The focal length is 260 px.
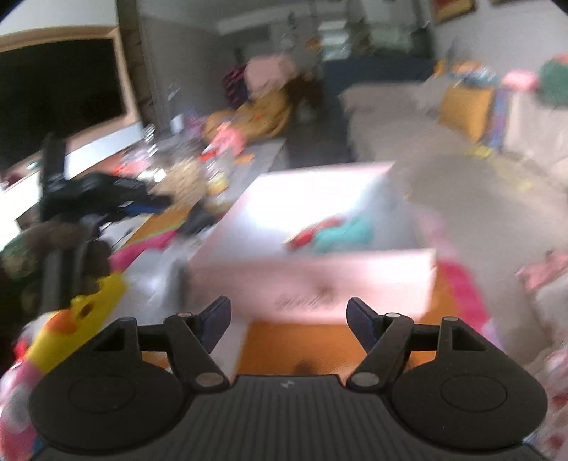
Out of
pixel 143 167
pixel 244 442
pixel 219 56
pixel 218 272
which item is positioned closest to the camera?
pixel 244 442

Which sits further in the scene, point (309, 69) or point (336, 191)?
point (309, 69)

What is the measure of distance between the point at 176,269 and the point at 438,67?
2321mm

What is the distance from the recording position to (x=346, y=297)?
192 mm

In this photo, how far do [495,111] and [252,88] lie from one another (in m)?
2.078

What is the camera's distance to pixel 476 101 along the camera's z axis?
0.800m

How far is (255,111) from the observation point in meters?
2.205

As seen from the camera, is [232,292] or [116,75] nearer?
[232,292]

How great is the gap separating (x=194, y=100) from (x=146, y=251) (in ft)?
12.561

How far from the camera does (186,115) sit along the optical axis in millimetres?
3312

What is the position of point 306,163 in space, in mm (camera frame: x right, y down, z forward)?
(157, -625, 2124)

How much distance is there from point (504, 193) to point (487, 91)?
2.137ft

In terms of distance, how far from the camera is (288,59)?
2.172 m

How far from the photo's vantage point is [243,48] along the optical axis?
3.742 metres

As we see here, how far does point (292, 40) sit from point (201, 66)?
1658 millimetres

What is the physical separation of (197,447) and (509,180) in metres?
0.806

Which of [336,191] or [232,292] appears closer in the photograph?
[232,292]

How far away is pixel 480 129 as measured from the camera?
0.847 m

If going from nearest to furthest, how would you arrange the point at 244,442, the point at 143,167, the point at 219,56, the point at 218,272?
the point at 244,442
the point at 218,272
the point at 143,167
the point at 219,56

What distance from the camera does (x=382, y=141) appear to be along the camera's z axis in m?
1.022

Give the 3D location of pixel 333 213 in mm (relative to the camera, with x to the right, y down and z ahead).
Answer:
(63, -35, 360)

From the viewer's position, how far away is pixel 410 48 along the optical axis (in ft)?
5.810

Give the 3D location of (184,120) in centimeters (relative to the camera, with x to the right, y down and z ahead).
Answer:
(-150.7, -173.2, 335.1)
